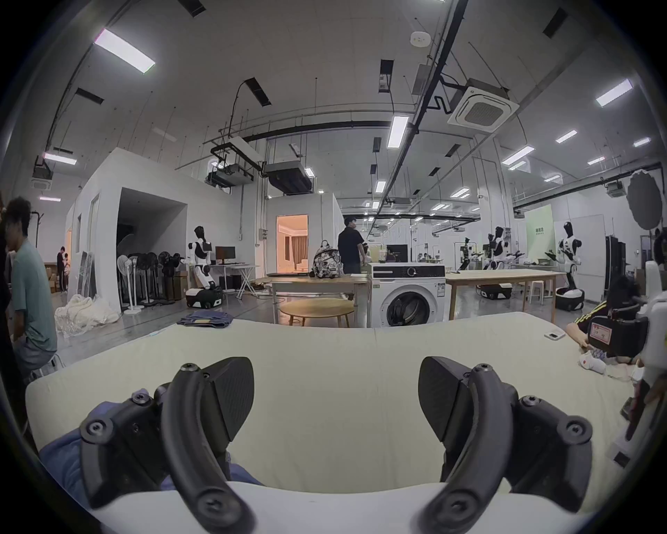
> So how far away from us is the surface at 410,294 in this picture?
4.7 feet.
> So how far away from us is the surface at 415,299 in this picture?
4.8 feet.
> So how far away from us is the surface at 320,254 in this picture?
5.7 feet.
